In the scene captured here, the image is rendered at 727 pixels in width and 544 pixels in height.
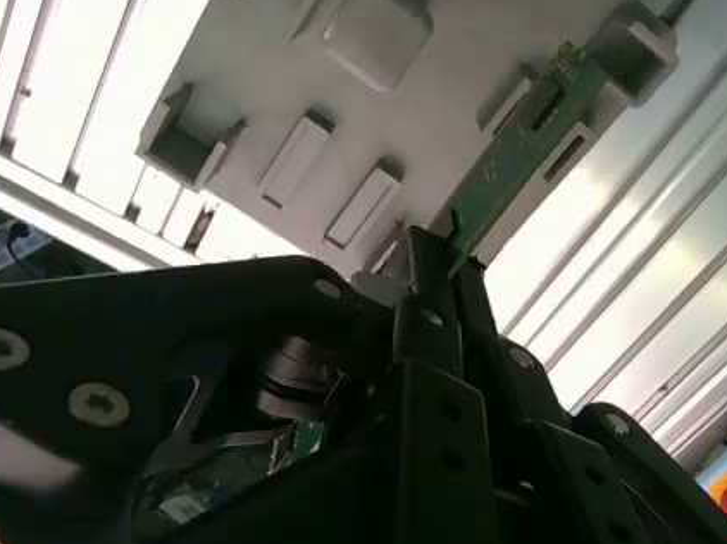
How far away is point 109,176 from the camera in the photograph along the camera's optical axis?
16.33 inches

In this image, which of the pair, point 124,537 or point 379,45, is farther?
point 379,45

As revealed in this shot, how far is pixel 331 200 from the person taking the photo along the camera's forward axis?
40.0 cm

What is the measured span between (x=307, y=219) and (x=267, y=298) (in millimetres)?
304

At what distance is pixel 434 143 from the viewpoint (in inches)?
14.97

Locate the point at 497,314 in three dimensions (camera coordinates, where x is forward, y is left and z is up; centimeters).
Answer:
(43.6, -8.6, -2.7)

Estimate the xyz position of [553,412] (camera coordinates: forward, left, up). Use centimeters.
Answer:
(11.2, -3.2, -2.4)

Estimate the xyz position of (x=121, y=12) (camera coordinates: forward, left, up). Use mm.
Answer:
(372, 127, 136)

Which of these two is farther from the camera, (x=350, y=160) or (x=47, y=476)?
(x=350, y=160)

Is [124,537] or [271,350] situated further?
[271,350]

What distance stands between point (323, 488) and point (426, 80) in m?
0.32

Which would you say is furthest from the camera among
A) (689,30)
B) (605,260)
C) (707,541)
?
(605,260)

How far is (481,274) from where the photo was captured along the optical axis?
0.504 ft

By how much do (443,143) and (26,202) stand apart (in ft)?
0.84

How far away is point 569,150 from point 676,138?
0.230ft

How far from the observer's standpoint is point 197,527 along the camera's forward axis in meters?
0.07

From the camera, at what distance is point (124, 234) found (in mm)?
432

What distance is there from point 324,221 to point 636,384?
0.780ft

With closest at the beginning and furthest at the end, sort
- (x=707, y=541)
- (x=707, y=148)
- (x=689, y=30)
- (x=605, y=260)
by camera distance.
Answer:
(x=707, y=541) < (x=689, y=30) < (x=707, y=148) < (x=605, y=260)

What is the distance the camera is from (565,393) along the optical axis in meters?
0.46

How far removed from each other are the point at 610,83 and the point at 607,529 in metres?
0.28

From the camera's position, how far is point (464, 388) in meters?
0.10

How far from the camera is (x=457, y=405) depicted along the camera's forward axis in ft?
0.30
